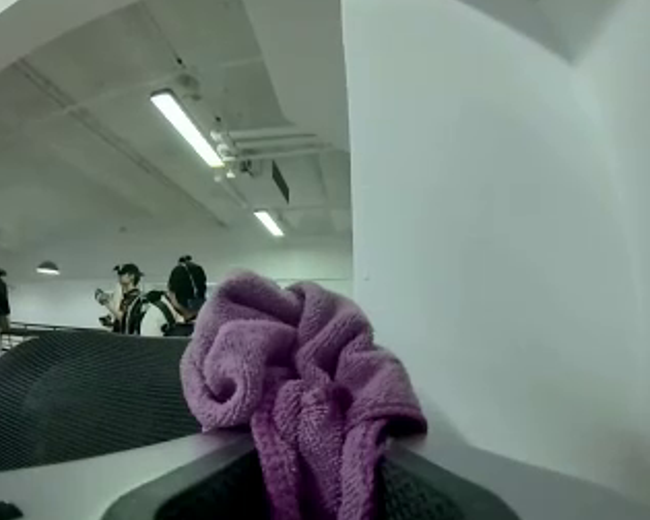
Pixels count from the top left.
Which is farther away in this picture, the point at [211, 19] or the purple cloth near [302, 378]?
the point at [211, 19]

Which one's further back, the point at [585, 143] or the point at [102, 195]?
the point at [102, 195]

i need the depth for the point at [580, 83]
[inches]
roughly 7.8 inches

